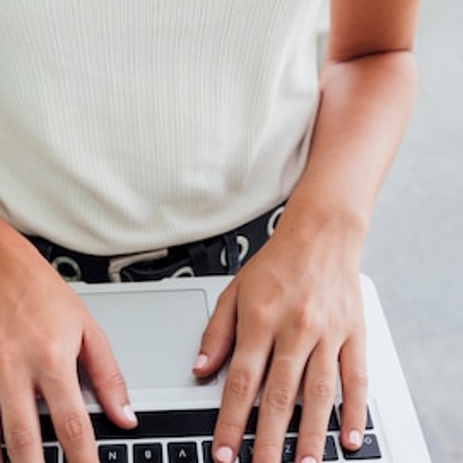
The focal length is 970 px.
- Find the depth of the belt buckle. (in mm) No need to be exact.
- Close to 645 mm.
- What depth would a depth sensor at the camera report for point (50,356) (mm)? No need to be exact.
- 534 mm or so.
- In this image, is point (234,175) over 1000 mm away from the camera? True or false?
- False.
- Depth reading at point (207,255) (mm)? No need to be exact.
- Somewhere near 647 mm.
